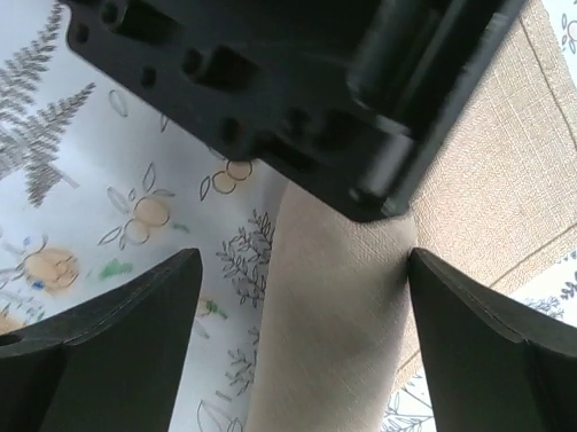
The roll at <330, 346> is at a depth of 15.5 cm.
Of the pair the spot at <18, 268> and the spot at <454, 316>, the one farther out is the spot at <18, 268>.
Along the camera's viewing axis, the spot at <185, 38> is 6.5 cm out.
